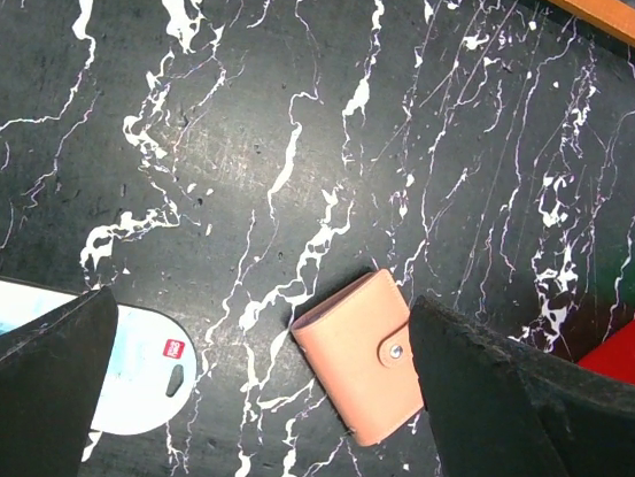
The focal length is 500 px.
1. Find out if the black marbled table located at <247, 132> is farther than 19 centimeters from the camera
Yes.
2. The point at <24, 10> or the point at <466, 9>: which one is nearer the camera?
The point at <24, 10>.
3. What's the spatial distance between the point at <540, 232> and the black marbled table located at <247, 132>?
24.9 centimeters.
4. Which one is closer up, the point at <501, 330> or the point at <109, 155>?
The point at <109, 155>.
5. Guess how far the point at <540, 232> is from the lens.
41.1 centimeters.
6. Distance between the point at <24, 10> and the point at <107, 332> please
22.0 centimeters.
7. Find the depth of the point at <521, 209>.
40.2 centimeters.
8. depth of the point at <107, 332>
13.5 centimeters.
